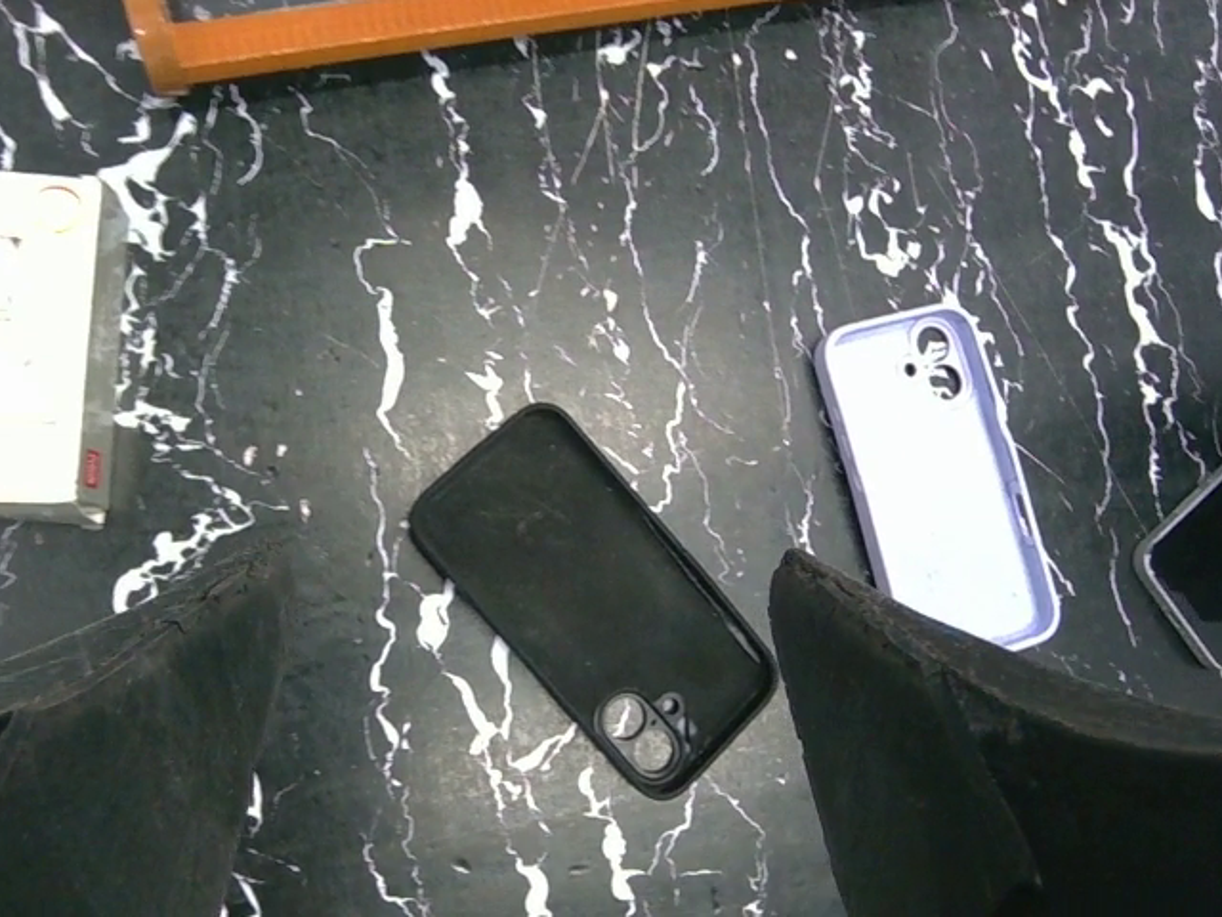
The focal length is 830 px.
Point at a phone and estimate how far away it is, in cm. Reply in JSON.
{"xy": [537, 530], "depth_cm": 32.0}
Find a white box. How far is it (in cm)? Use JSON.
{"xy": [8, 344], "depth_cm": 26.2}
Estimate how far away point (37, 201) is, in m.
0.27
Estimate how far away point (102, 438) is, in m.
0.28
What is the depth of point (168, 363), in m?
0.30
